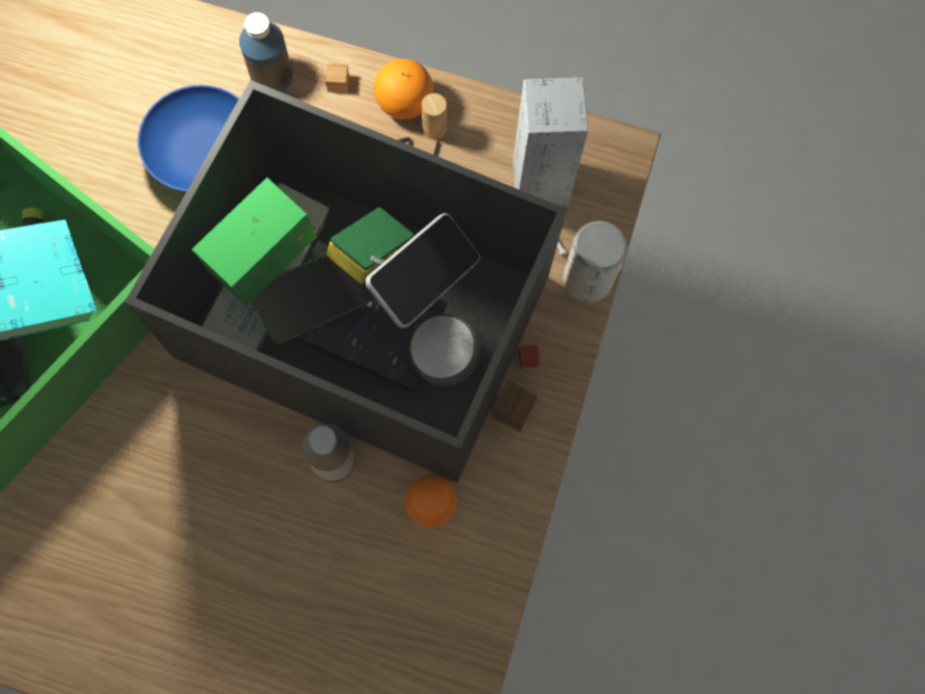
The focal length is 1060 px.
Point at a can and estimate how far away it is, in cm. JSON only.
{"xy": [444, 349], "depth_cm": 127.8}
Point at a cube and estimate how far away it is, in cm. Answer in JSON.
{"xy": [514, 406], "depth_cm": 130.7}
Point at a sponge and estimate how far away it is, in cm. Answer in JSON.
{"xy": [367, 243], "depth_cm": 122.8}
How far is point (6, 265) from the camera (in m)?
1.241
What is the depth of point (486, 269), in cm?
140.1
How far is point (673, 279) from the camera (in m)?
2.257
